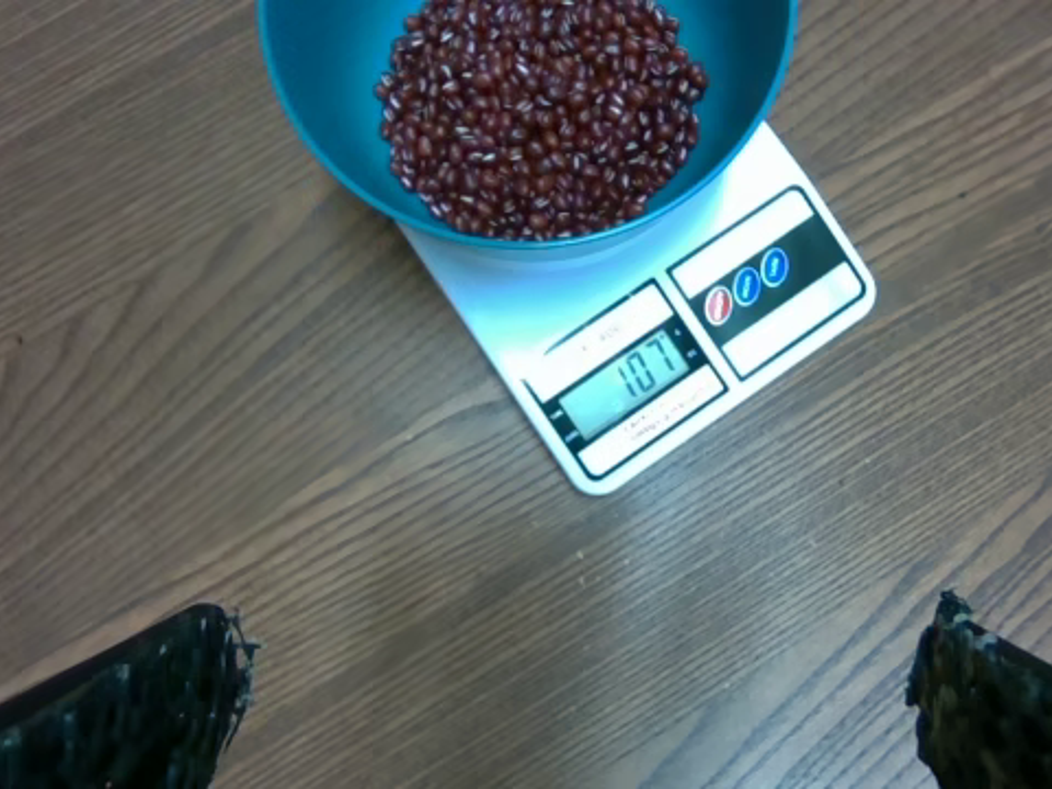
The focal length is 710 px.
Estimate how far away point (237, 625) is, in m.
0.29
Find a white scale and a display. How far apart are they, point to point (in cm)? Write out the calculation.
White scale: at (643, 327), depth ≈ 29.0 cm
Display: at (643, 371), depth ≈ 29.0 cm
Gap across the image ≈ 1.8 cm
Depth gap = 29.0 − 29.0 = 0.0 cm
Distance = √(gap across the image² + depth gap²) = √(1.8² + 0.0²) = 1.8 cm
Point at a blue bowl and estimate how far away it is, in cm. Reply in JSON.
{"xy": [327, 36], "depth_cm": 24.9}
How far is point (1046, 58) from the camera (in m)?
0.33
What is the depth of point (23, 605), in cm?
29.2
